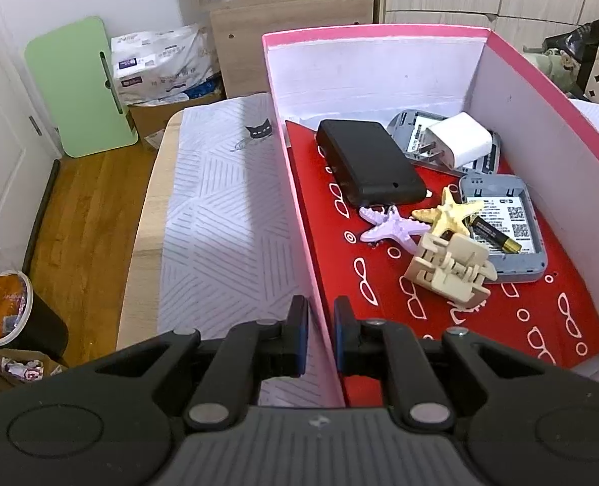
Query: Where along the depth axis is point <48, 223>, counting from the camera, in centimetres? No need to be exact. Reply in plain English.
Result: Measured from the camera, point <48, 223> is 127 cm away.
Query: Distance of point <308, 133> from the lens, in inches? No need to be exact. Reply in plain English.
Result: Relative to the camera, point <308, 133> sits at a depth of 12 in.
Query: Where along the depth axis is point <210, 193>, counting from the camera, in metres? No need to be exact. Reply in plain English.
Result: From where the picture was taken, point <210, 193> is about 0.31 m away.
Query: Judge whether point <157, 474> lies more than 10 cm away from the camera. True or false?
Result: False.
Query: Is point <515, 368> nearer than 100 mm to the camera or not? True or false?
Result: True.
